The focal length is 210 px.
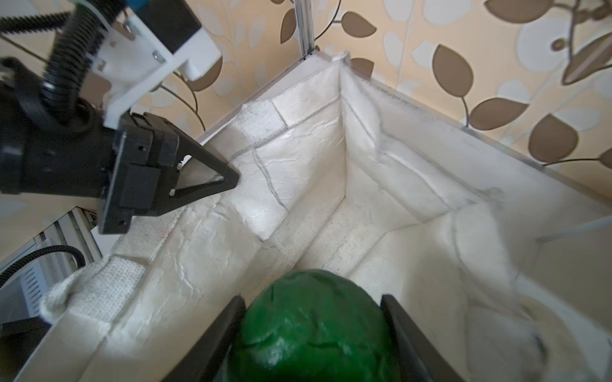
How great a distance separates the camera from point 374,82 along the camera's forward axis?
0.59 metres

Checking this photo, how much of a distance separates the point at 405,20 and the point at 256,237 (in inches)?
20.05

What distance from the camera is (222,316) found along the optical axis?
78mm

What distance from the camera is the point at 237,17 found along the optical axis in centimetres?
51.0

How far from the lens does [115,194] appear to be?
0.428 feet

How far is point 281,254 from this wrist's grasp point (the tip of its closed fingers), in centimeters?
26.1

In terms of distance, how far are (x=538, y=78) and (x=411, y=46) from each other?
23.7 cm

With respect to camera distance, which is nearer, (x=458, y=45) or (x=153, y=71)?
(x=153, y=71)

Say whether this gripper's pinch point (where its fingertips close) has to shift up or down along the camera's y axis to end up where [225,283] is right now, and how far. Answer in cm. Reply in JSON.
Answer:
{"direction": "down", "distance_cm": 4.9}

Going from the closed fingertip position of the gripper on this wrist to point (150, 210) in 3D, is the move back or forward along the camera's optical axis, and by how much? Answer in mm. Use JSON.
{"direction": "forward", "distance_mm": 61}

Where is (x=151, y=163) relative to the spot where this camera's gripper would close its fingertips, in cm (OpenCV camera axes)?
(-10.6, -6.4, 4.7)

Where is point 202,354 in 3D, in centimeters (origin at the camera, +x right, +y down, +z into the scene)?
(-3.2, 4.6, 6.3)

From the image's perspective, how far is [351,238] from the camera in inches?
15.40

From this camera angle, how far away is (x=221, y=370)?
71 mm

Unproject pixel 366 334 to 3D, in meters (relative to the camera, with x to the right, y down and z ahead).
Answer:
(0.017, 0.044, 0.068)

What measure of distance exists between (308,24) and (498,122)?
0.55 metres

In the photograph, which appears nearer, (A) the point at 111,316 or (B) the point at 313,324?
(B) the point at 313,324

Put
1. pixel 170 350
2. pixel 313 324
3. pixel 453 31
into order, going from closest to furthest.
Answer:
pixel 313 324
pixel 170 350
pixel 453 31

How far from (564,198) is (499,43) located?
0.29 meters

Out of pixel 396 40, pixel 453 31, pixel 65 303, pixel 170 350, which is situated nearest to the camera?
pixel 65 303

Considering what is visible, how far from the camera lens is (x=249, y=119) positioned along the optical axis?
0.20 m

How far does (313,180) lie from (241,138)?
109mm

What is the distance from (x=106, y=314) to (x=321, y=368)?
0.17 meters

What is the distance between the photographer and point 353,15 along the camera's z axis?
0.53m

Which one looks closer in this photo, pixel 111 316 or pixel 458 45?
pixel 111 316

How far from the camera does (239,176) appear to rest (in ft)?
0.72

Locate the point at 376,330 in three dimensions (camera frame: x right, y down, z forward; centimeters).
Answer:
(2.1, 4.5, 7.1)
